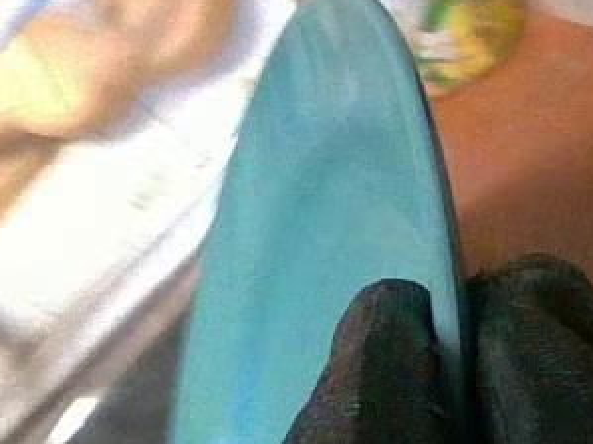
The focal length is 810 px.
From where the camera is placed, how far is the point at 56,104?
0.544 m

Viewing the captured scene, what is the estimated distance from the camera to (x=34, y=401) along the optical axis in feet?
2.120

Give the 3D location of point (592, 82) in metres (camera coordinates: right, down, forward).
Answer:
(0.120, -0.057, 0.313)

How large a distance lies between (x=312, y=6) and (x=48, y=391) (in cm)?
52.8

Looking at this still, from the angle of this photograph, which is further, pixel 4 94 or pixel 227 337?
pixel 4 94

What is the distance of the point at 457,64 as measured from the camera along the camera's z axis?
39.2 centimetres

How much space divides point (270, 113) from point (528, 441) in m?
0.169

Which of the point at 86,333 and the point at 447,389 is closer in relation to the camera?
the point at 447,389

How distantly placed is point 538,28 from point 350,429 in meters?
0.350

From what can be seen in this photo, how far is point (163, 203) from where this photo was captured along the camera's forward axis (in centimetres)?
59.9

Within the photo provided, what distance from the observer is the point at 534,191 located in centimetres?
29.7

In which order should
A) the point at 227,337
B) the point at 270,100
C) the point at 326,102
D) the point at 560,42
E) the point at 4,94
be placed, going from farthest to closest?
1. the point at 4,94
2. the point at 560,42
3. the point at 227,337
4. the point at 270,100
5. the point at 326,102

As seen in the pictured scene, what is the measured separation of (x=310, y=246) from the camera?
0.708 feet

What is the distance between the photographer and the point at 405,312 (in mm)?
85

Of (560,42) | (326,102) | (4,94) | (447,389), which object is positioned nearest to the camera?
(447,389)

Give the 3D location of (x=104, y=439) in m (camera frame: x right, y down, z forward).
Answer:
(-0.131, 0.149, 0.567)

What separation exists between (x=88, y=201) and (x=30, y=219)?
1.87 inches

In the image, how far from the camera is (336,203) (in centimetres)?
19.8

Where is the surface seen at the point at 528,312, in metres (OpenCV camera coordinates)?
(0.024, 0.009, 0.080)

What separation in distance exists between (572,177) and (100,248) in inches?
16.57

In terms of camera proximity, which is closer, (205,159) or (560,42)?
(560,42)

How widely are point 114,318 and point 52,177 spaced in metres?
0.111

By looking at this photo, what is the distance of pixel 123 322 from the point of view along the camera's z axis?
598mm
